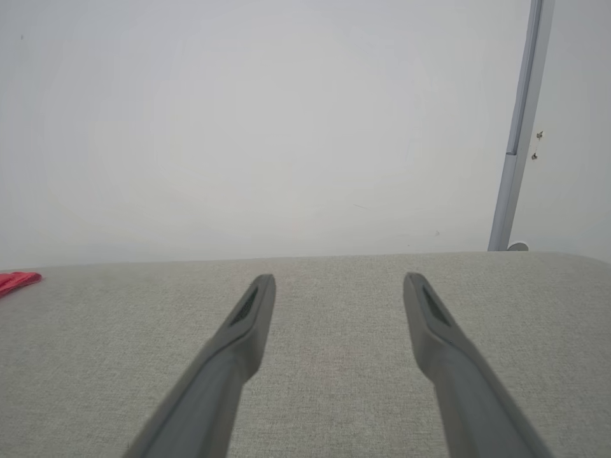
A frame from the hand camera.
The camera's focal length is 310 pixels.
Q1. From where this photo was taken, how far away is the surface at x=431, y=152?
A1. 51 cm

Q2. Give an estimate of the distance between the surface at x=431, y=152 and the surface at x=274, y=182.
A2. 27 cm

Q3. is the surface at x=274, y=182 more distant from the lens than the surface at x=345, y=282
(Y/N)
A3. Y

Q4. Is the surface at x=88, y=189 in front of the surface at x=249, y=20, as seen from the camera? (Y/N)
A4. N

